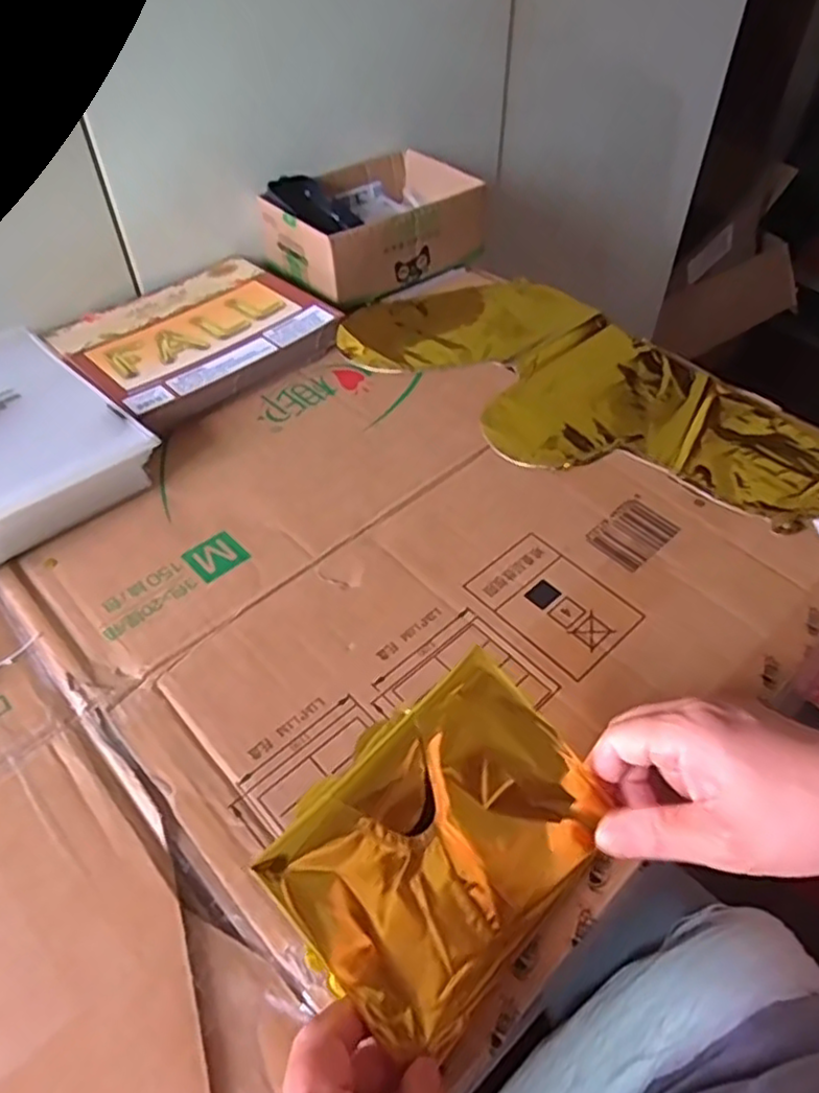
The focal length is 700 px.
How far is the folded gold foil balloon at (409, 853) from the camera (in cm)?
30.0
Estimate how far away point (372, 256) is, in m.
0.648
